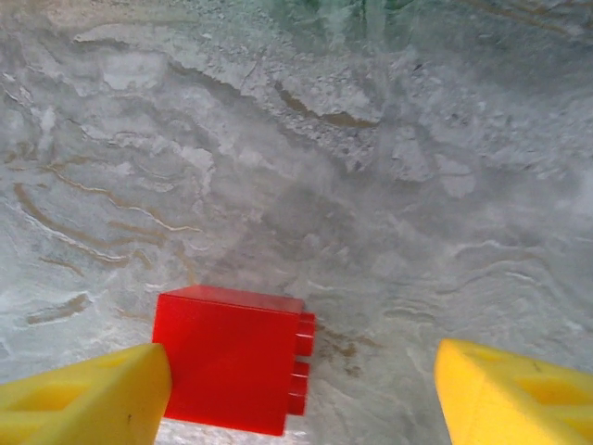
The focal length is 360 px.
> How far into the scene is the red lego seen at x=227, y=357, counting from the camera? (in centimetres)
9.4
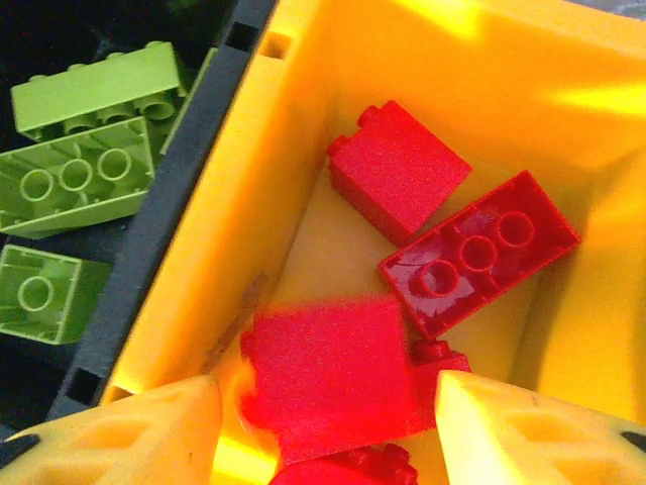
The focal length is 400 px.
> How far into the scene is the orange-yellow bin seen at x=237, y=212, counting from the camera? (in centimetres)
9.1
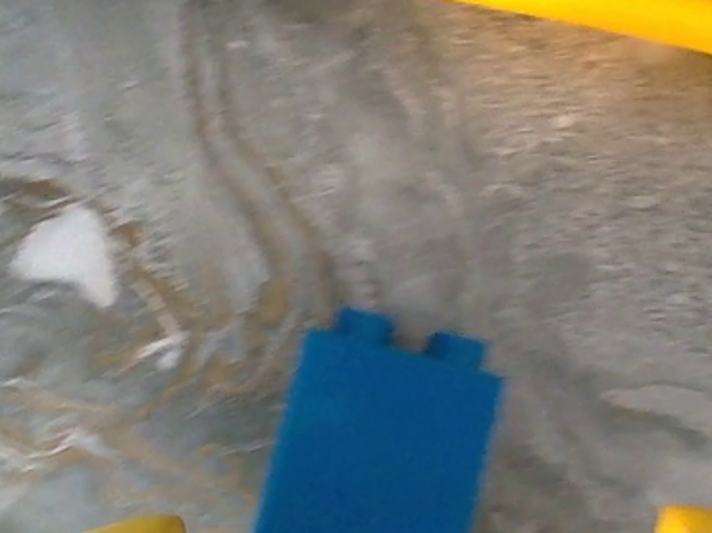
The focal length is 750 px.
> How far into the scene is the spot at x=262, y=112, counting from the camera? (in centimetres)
15.5
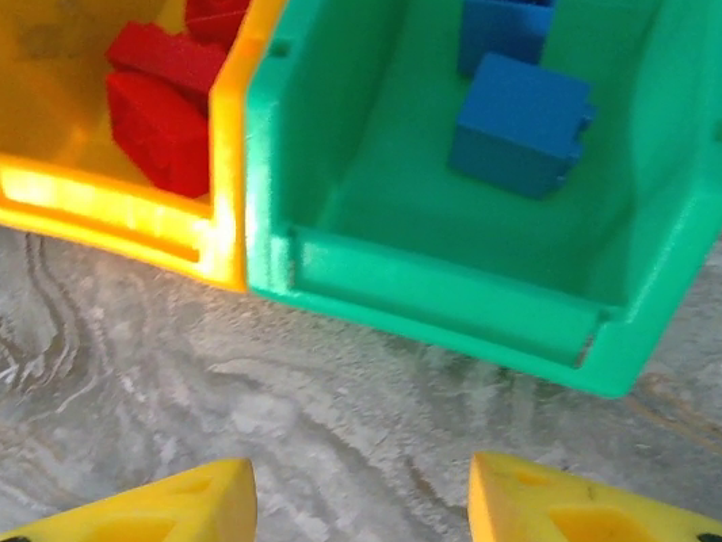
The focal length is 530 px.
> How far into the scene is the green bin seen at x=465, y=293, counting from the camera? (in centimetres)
15.3
